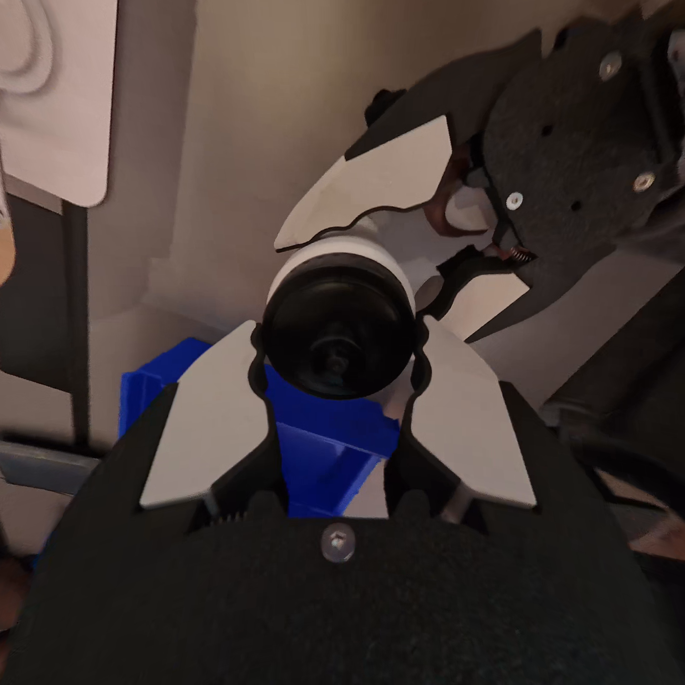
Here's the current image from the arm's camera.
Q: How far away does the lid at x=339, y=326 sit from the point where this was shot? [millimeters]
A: 110 mm.
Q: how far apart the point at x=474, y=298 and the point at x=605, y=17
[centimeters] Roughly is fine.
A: 26 cm.
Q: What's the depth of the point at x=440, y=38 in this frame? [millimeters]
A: 221 mm.
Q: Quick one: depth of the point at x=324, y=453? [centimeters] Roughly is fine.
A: 45 cm.
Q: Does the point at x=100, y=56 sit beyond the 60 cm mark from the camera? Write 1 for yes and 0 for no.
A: 0
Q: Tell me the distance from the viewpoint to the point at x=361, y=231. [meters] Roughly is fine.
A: 0.15 m.
